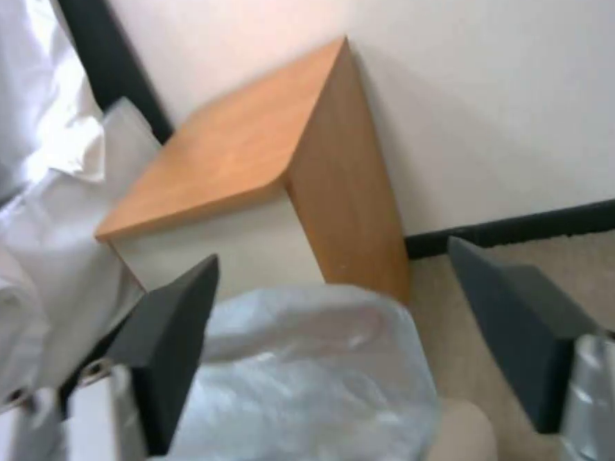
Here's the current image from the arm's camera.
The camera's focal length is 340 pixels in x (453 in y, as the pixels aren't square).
* **distance from camera to the spot at (204, 179):** 47 cm.
* **depth reading for the spot at (99, 35):** 71 cm.
* **the spot at (263, 136) observed depth:** 47 cm.
* **the spot at (584, 102) depth estimate:** 55 cm.
